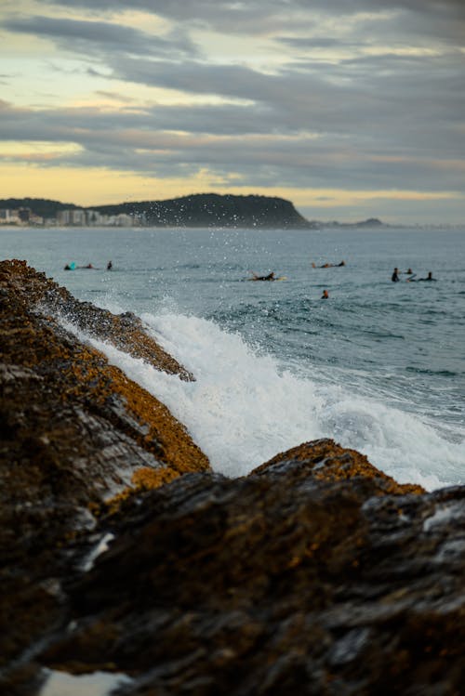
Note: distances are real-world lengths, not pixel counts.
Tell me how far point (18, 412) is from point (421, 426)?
403 inches

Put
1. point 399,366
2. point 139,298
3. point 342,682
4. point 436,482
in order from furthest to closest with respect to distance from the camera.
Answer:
point 139,298 → point 399,366 → point 436,482 → point 342,682

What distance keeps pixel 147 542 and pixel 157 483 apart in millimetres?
1267

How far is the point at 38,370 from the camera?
22.2 ft

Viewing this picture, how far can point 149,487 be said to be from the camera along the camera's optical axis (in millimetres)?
5770

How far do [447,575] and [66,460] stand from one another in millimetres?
3372

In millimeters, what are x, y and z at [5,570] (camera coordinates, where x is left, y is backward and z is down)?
(1737, -4648, 1697)

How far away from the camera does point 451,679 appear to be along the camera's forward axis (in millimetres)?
3744

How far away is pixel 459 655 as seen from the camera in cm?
386

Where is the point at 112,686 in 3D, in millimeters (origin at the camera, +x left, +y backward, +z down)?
(774, -3914, 2177)

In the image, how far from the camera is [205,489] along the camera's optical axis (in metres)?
5.11

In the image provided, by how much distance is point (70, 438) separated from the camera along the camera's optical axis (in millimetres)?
5875

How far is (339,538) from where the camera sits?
4.61 m

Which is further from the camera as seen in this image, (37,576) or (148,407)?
(148,407)

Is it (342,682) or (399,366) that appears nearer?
(342,682)

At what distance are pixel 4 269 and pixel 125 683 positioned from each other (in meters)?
7.38

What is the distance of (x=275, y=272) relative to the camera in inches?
2773

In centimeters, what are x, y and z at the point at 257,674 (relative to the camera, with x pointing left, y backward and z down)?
(-15, -380, 204)

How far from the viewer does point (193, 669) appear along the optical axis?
3865 millimetres

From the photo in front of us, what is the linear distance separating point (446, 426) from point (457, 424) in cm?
51

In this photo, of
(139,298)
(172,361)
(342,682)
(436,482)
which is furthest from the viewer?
(139,298)

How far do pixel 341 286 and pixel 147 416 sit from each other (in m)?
48.8
